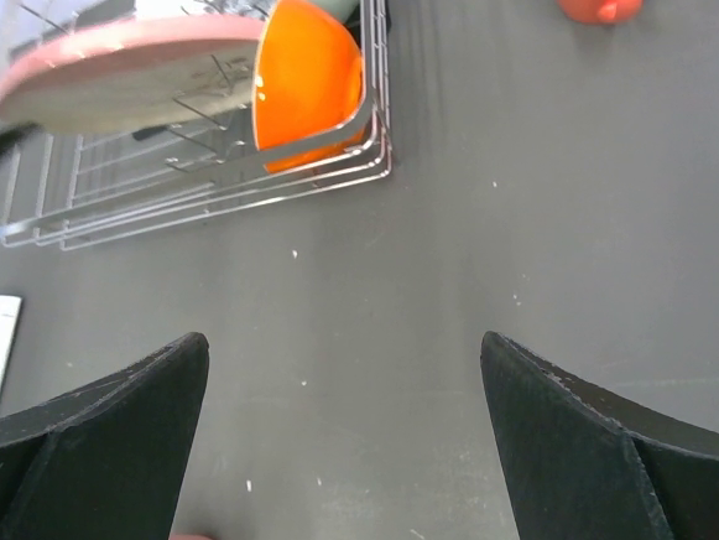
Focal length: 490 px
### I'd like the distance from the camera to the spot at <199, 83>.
333 mm

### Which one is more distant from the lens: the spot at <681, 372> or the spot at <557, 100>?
the spot at <557, 100>

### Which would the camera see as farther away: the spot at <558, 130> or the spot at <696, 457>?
the spot at <558, 130>

